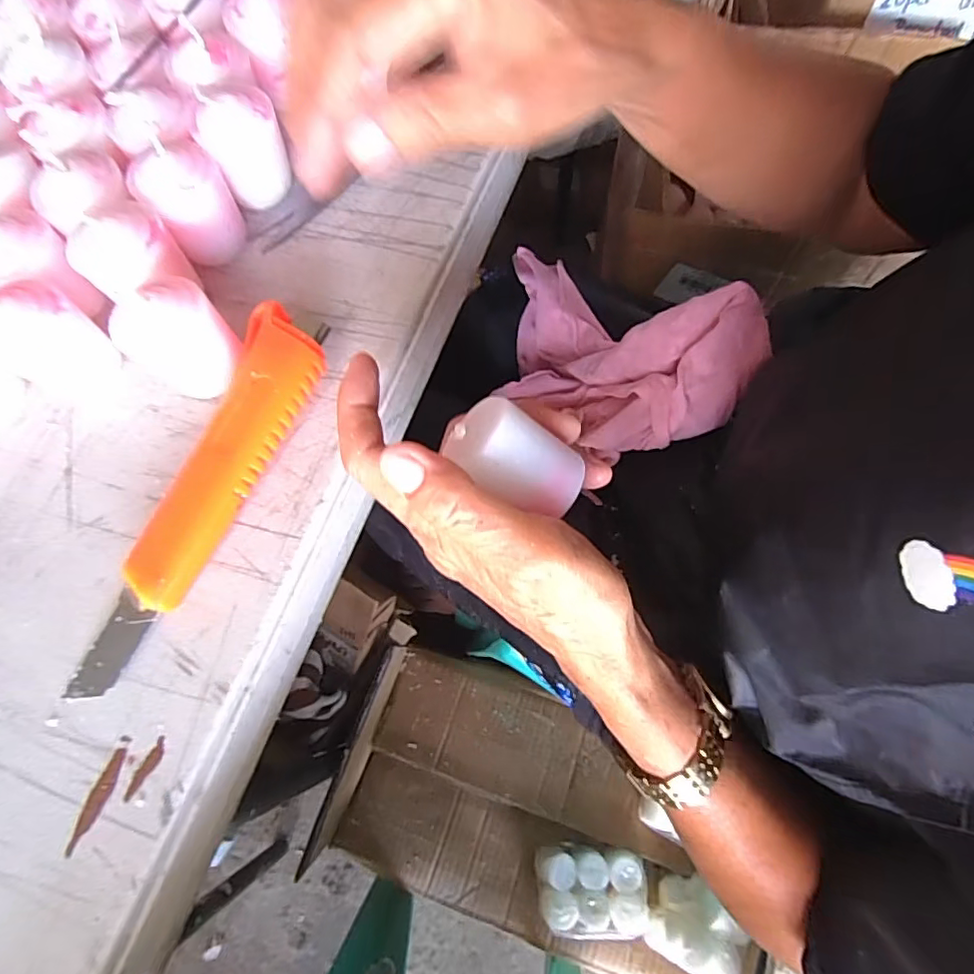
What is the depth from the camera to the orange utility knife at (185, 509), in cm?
23.0
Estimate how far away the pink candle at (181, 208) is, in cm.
26.1
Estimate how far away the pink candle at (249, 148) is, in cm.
26.8
